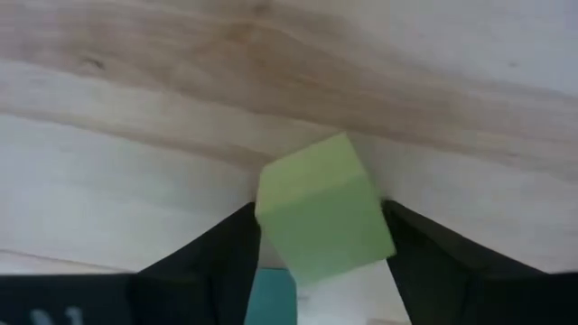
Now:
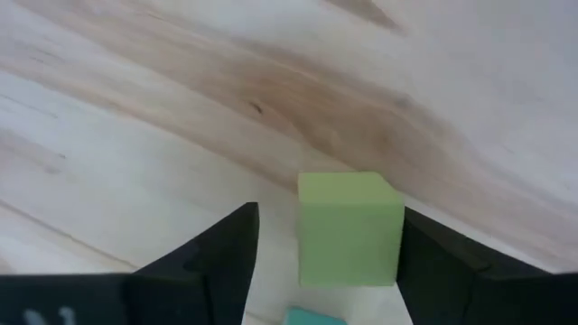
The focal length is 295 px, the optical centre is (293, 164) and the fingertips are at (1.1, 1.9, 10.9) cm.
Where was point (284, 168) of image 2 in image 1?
[156, 125]
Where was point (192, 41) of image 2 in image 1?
out of view
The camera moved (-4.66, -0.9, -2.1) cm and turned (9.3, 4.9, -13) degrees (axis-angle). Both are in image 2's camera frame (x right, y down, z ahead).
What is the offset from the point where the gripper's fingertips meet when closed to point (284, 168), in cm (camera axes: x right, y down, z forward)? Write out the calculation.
Match in image 1: (156, 125)
Lens distortion: small
Without the rotation = (156, 125) rotated by (-9.3, -4.9, 13) degrees = (134, 139)
Parallax in x = 134 - 284 = -150 px
Pixels from centre = 134 - 293 = -159 px
Depth = (focal length · move right - pixels from centre · move ahead) / parallax = (295 · (-4.66) - (-159) · (-2.1)) / (-150) = (-1374.7 - 333.9) / (-150) = -1708.6 / (-150) = 11.4 cm
Right of the camera = (x - centre x) · depth / focal length = (284 - 293) · 11.4 / 295 = -0.3 cm
Down from the camera = (y - centre y) · depth / focal length = (168 - 164) · 11.4 / 295 = 0.2 cm
From the fingertips = (right, down, depth) - fingertips = (-0.3, 0.2, 11.4) - (1.1, 1.9, 10.9) = (-1.4, -1.7, 0.5) cm
Would the fingertips close on that exact spot? maybe
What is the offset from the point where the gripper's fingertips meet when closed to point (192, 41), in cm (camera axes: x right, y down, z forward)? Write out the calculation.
Match in image 1: out of view, so can't triangulate
Estimated depth ≈ 10.1 cm
Right of the camera = (x - centre x) · depth / focal length = (192 - 293) · 10.1 / 295 = -3.5 cm
Down from the camera = (y - centre y) · depth / focal length = (41 - 164) · 10.1 / 295 = -4.2 cm
From the fingertips = (right, down, depth) - fingertips = (-3.5, -4.2, 10.1) - (1.1, 1.9, 10.9) = (-4.6, -6.1, -0.8) cm
Would the fingertips close on that exact spot? no
